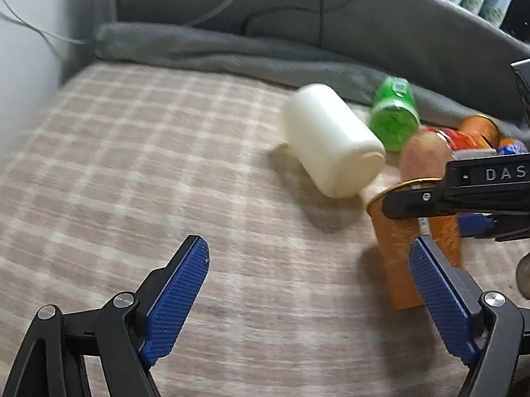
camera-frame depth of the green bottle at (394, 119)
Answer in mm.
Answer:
351 millimetres
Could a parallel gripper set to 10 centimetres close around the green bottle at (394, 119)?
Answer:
yes
